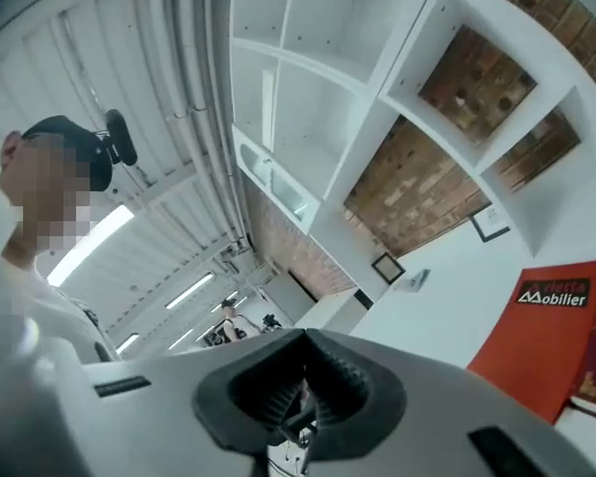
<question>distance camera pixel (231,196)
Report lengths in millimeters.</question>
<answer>roughly 2216mm</answer>
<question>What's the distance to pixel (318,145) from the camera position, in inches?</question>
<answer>roughly 32in</answer>
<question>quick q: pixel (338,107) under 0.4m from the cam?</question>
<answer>no</answer>
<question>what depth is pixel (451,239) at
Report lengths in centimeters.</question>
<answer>roughly 53cm</answer>
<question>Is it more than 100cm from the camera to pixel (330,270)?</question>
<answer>yes</answer>
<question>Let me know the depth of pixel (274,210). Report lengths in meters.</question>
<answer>roughly 1.96m</answer>
